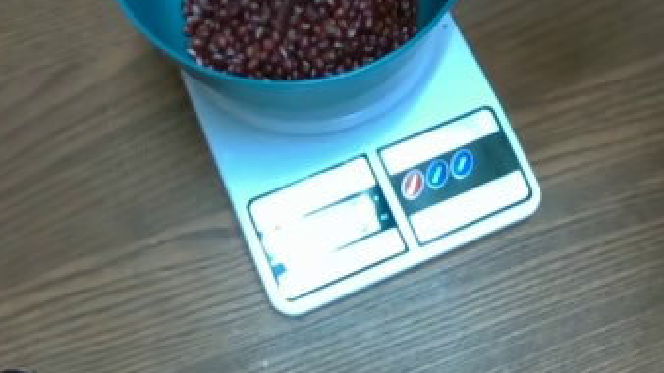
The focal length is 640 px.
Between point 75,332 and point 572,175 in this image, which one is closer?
point 75,332

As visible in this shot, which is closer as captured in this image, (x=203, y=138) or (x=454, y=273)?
(x=454, y=273)

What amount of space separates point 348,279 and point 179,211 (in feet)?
0.330

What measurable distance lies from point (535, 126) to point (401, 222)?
0.102 metres

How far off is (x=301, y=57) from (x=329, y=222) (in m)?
0.084

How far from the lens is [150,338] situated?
12.89 inches

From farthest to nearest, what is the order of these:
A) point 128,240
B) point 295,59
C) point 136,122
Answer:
1. point 136,122
2. point 128,240
3. point 295,59

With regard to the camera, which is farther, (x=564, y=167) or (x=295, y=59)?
(x=564, y=167)

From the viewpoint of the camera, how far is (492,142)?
0.337 m

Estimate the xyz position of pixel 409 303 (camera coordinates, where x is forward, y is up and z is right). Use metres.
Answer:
(0.330, -0.060, 0.040)

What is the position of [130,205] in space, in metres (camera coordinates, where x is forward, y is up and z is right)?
(0.350, -0.010, -0.109)

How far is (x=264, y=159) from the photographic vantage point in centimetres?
33.3

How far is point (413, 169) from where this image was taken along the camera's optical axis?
333 millimetres

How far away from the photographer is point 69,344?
0.327 meters

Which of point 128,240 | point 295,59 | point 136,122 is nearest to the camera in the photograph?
point 295,59

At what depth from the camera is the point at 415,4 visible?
13.06 inches

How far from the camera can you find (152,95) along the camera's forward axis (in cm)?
37.1

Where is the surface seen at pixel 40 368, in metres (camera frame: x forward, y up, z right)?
(0.323, -0.091, -0.146)

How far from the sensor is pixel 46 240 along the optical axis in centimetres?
34.5

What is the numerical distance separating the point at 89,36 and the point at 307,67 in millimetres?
152

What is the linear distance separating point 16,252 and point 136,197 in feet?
0.222

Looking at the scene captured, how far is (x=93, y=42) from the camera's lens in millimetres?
383

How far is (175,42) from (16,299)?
0.514 ft
